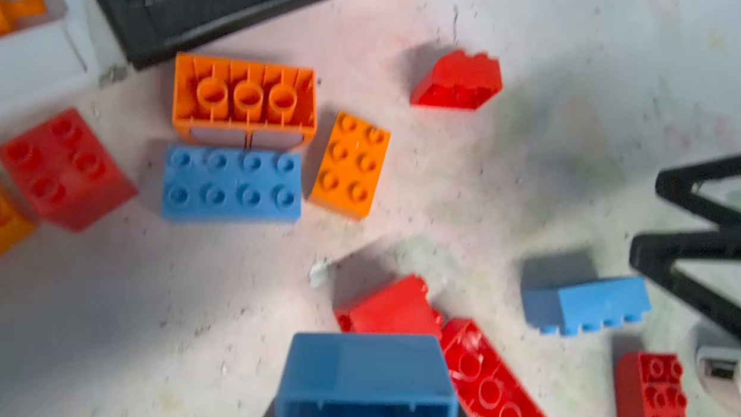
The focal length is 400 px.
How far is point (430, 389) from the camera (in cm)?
7.2
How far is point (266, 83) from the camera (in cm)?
19.8
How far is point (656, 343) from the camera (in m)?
0.270
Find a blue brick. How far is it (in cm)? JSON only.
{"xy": [572, 309], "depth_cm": 21.9}
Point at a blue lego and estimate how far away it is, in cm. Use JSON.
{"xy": [366, 393], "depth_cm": 7.1}
